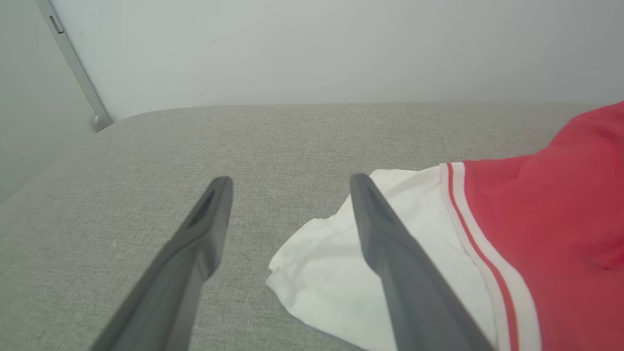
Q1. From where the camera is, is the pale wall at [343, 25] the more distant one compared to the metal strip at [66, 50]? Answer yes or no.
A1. no

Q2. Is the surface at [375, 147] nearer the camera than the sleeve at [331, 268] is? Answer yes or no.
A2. no

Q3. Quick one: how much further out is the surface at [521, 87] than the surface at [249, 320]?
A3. 363 mm

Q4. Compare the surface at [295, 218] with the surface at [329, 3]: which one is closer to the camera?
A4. the surface at [295, 218]

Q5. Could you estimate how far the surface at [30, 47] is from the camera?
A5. 543 mm

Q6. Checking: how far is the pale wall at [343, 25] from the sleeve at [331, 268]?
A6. 466 mm

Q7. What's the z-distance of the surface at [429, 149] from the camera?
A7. 280 mm

